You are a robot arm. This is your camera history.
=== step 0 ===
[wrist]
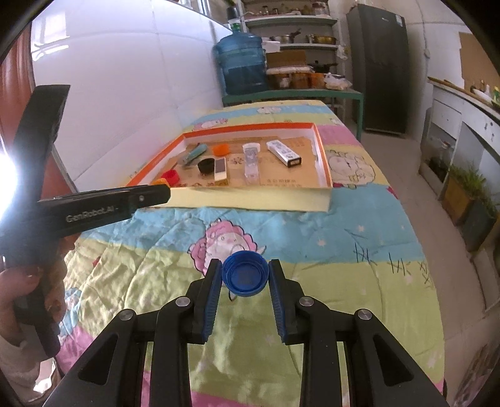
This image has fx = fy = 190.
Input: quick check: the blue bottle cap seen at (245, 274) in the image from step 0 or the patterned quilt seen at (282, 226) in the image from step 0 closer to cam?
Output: The blue bottle cap.
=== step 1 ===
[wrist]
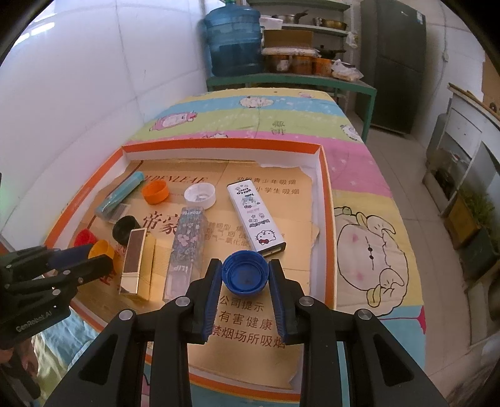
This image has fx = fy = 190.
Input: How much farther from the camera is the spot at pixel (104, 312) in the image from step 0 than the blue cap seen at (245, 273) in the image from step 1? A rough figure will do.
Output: 2 centimeters.
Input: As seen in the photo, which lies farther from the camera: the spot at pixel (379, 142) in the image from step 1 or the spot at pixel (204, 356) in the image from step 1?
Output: The spot at pixel (379, 142) in the image from step 1.
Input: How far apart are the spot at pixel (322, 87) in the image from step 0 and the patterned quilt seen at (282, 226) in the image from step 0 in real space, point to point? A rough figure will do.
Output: 109 centimeters.
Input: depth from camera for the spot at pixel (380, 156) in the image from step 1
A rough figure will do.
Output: 115 centimeters.
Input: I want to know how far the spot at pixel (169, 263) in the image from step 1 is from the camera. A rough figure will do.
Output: 13 centimeters.
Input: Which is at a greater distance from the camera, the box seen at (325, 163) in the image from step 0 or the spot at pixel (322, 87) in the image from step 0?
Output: The spot at pixel (322, 87) in the image from step 0.
